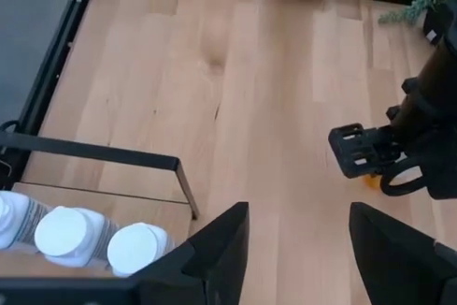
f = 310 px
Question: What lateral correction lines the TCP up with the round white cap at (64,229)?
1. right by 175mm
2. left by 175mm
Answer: 2. left by 175mm

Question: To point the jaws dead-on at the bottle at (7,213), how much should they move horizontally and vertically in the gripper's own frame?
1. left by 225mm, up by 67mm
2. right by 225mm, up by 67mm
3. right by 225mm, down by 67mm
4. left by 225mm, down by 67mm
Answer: 4. left by 225mm, down by 67mm

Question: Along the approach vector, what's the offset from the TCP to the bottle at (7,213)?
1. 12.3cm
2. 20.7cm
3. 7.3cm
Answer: 1. 12.3cm

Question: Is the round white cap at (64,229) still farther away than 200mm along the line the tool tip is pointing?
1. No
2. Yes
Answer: 1. No

